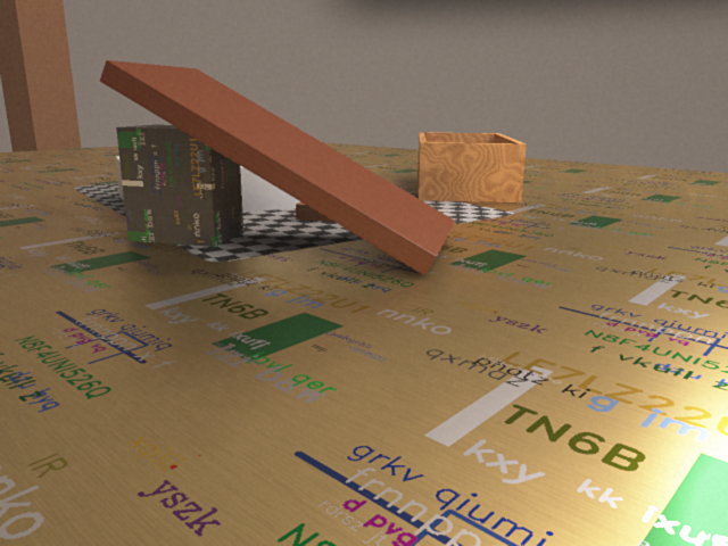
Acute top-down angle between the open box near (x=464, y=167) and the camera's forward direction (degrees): 5
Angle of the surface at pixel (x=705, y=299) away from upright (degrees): 90
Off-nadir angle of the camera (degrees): 74
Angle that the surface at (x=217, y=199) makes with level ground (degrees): 90
